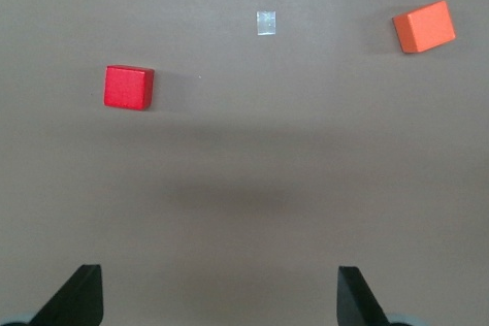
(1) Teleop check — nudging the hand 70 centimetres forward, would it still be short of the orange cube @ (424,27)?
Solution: no
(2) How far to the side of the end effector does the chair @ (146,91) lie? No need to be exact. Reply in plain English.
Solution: I don't see a chair.
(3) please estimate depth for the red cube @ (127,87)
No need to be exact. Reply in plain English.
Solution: By my estimate, the red cube @ (127,87) is 49 centimetres from the camera.
